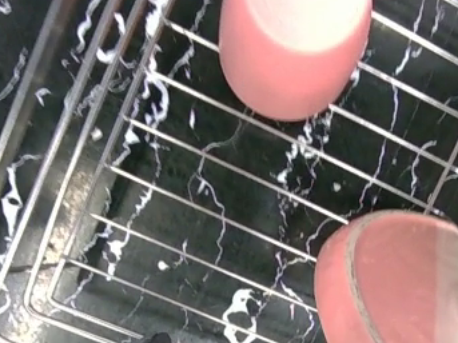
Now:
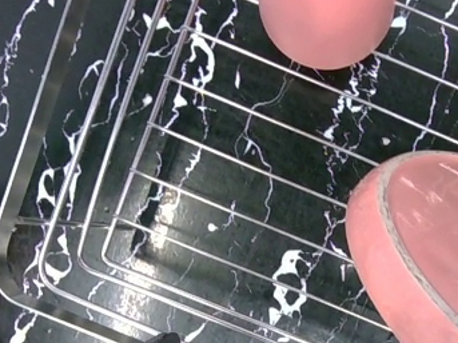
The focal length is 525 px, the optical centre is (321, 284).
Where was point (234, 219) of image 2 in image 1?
[185, 259]
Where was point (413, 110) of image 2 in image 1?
[362, 159]
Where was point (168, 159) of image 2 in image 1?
[118, 195]
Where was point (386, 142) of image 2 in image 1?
[337, 188]
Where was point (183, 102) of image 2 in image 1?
[135, 138]
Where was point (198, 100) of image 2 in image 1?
[150, 138]
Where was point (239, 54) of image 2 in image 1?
[195, 97]
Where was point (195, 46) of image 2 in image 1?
[149, 82]
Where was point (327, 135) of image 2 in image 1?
[281, 179]
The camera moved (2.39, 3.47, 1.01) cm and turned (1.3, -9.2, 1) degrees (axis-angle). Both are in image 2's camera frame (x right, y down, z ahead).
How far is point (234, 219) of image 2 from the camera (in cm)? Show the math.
In image 1: (185, 259)
Lens distortion: small
Corrected for the turn = (185, 259) rotated by (-1.3, 9.2, -1) degrees = (272, 273)
Disparity in y = 273 − 219 = 54 px
Pixels from centre = 273 − 284 = -11 px
Depth = (focal length × move down − pixels from centre × move ahead) ÷ disparity = (525 × 3.47 − (-11) × 1.01) ÷ 54 = (1821.75 − (-11.11)) ÷ 54 = 1832.86 ÷ 54 = 33.9 cm
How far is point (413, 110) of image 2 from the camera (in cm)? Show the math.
In image 1: (362, 159)
Lens distortion: small
Corrected for the turn = (362, 159) rotated by (-1.3, 9.2, -1) degrees = (446, 167)
Disparity in y = 167 − 110 = 57 px
Pixels from centre = 167 − 284 = -117 px
Depth = (focal length × move down − pixels from centre × move ahead) ÷ disparity = (525 × 3.47 − (-117) × 1.01) ÷ 57 = (1821.75 − (-118.17)) ÷ 57 = 1939.92 ÷ 57 = 34.0 cm
